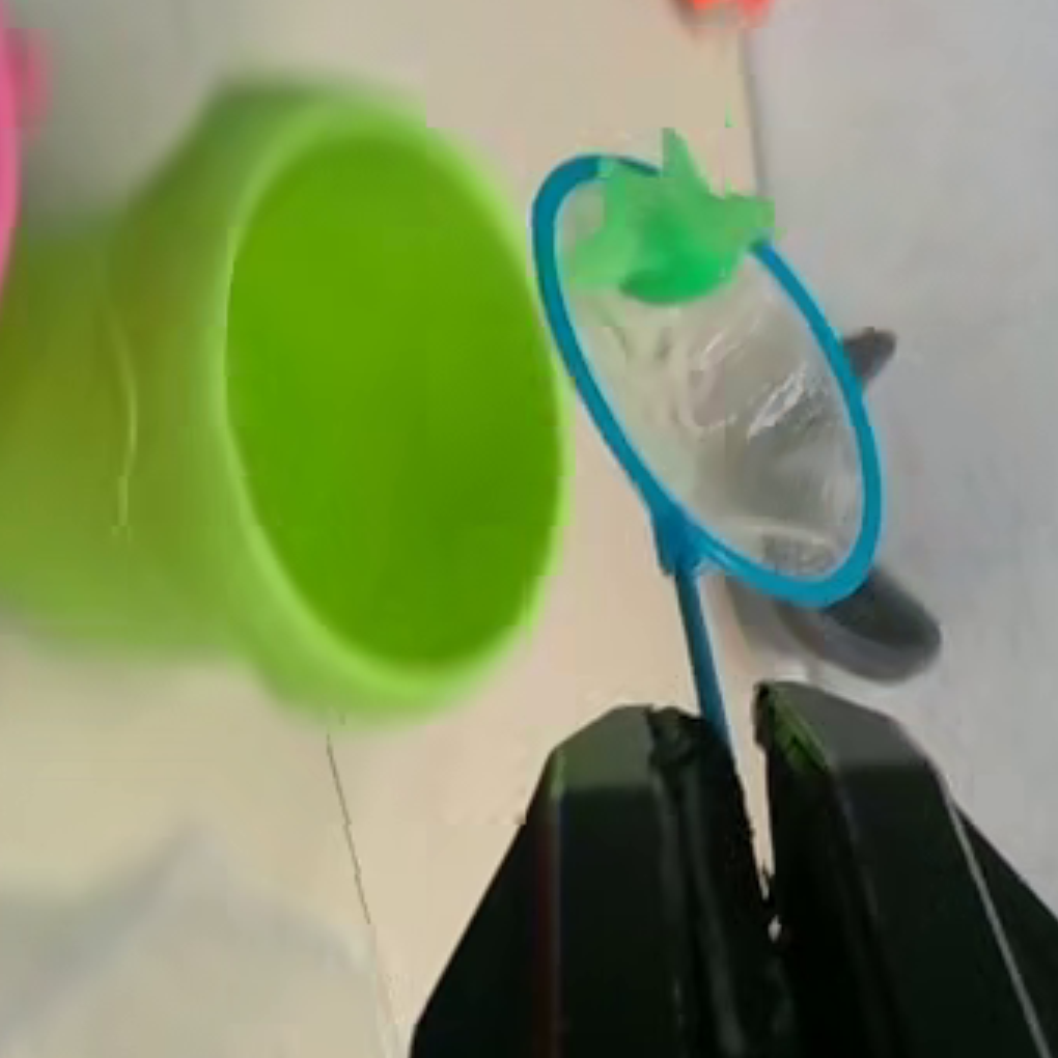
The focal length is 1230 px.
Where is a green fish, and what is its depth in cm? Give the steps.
Pixel: (676, 238)
Edge pixels: (598, 186), (725, 282)
Apparent span = √((725 − 598)² + (282 − 186)²) = 159 px
Real span ≈ 2.5 cm
Depth = focal length × real span / apparent span = 1230 × 2.5 / 159 = 19.3 cm
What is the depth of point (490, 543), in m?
0.255
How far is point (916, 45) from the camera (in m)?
0.622
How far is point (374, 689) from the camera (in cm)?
22.0
